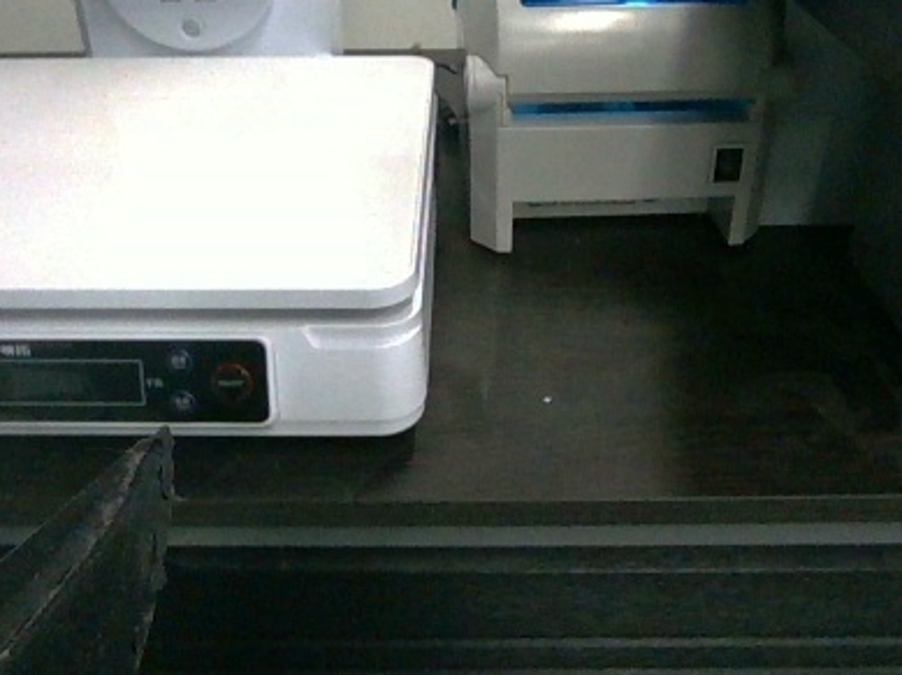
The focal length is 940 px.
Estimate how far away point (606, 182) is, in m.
0.54
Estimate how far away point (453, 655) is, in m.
0.43
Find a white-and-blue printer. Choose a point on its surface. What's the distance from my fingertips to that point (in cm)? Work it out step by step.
Where the fingertips would meet: at (539, 467), depth ≈ 10.1 cm
White-and-blue printer: at (615, 70), depth ≈ 50.5 cm
Forward = object depth − fingertip depth = 50.5 − 10.1 = 40.4 cm
Right of the fingertips ≈ 7.7 cm
Down from the fingertips ≈ -12.2 cm
Distance = √(forward² + right² + down²) = √(40.4² + 7.7² + (-12.2)²) = 42.9 cm
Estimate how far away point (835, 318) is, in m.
0.50
